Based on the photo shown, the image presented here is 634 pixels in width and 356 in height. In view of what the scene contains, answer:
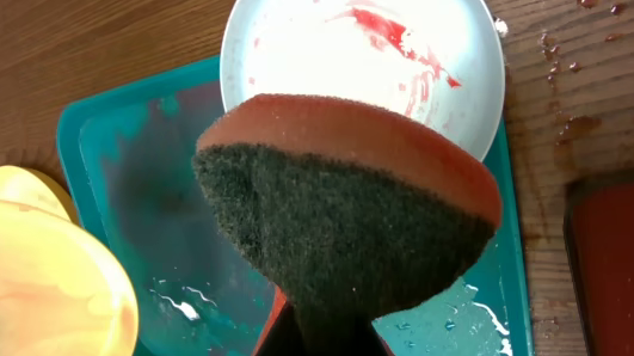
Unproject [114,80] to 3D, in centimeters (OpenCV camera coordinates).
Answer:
(-19.3, -9.3, 36.7)

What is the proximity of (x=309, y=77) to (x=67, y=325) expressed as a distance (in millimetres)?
232

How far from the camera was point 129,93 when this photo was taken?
355 millimetres

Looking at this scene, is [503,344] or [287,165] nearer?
[287,165]

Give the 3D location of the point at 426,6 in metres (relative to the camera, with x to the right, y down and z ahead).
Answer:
(0.064, -0.100, 0.221)

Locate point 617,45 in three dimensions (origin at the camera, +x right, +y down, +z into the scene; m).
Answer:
(0.167, -0.073, 0.209)

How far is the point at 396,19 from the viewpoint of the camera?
0.769 feet

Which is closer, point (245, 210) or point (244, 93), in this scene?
point (245, 210)

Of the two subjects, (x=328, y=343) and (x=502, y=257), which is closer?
(x=328, y=343)

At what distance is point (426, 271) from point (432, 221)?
0.40 inches

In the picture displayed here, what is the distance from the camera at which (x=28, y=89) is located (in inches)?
16.61

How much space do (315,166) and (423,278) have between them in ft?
0.095

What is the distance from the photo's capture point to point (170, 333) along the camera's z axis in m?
0.418

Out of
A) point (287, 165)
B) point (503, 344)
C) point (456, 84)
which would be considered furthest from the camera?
point (503, 344)

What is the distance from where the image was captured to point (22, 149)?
45.3cm

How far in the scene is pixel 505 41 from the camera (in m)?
0.231

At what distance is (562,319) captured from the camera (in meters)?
0.256

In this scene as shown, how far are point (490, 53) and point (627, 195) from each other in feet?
0.385

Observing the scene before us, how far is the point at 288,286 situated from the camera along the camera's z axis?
0.075 m

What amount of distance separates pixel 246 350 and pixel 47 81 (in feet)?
1.136

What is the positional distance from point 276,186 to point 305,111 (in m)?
0.015

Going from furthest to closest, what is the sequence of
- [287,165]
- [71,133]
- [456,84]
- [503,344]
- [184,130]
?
[71,133] > [184,130] > [503,344] > [456,84] > [287,165]

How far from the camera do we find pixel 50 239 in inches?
9.33
